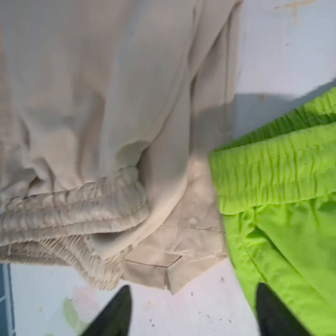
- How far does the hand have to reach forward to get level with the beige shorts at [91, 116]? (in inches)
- 4.6 inches
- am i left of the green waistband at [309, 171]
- yes
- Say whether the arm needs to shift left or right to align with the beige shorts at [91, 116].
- left
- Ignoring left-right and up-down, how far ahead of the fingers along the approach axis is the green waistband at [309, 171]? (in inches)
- 2.8 inches
